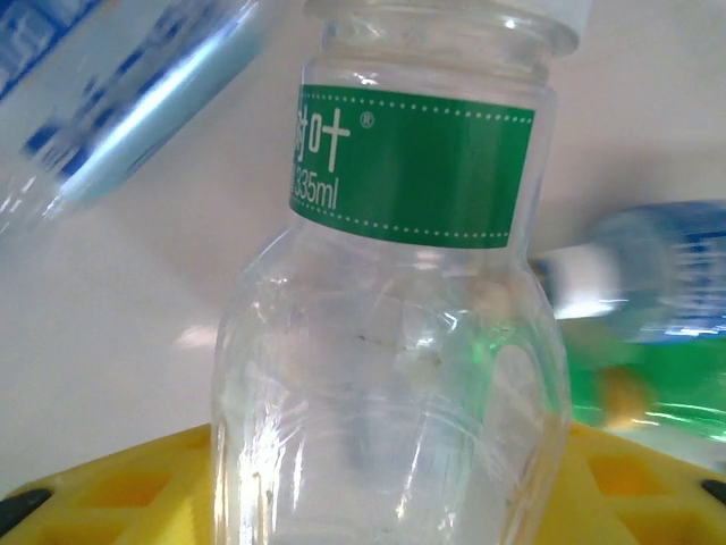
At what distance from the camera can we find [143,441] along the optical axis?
0.206 metres

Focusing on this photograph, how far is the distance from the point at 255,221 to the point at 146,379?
0.284ft

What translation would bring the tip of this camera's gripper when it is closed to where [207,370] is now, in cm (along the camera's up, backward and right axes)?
(-1.0, -11.0, -7.3)

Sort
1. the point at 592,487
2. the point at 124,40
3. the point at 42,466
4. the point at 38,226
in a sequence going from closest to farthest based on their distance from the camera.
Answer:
1. the point at 592,487
2. the point at 124,40
3. the point at 38,226
4. the point at 42,466

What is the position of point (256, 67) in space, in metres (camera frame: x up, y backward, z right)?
(0.081, -0.176, -0.042)

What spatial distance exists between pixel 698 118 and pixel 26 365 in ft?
1.096

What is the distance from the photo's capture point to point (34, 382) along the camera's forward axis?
18.9cm

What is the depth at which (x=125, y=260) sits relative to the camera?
0.184 m

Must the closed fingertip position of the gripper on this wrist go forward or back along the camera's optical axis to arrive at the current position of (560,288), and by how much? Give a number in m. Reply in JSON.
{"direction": "forward", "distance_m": 0.086}

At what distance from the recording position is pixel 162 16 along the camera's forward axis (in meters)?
0.117

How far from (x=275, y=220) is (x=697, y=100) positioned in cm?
21.5

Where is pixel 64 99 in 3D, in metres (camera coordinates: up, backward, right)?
(0.046, -0.117, -0.080)

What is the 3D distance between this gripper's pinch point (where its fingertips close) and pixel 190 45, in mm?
113

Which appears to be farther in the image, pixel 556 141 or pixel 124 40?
pixel 556 141

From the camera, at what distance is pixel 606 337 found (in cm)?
22.8

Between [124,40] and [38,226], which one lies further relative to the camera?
[38,226]

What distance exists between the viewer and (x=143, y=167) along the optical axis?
17.7 cm

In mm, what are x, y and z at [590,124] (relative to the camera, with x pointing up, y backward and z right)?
(70, -211, 108)

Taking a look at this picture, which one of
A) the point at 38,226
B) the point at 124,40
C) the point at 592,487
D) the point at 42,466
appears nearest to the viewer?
the point at 592,487

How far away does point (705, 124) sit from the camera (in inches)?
8.83

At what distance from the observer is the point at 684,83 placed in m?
0.216

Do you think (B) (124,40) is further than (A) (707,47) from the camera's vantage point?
No

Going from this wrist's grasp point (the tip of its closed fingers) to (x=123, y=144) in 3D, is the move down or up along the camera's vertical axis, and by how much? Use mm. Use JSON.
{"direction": "up", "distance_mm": 71}

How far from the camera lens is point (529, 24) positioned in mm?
186

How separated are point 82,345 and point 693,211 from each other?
26.6 cm

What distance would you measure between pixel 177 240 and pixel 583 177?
19.1 centimetres
